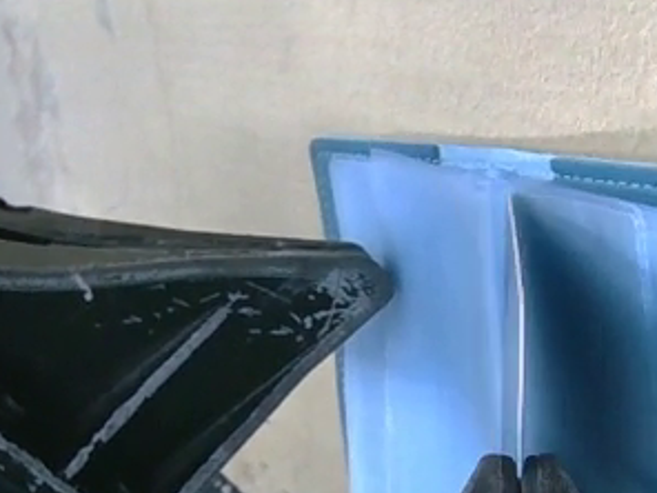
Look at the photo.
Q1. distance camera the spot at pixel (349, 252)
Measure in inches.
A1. 8.4

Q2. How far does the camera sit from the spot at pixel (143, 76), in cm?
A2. 36.4

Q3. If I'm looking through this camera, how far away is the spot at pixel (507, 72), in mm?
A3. 183

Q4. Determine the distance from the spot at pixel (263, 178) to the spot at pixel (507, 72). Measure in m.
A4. 0.124

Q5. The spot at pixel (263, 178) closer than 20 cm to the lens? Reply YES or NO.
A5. NO

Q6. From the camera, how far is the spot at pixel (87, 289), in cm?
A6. 19.7

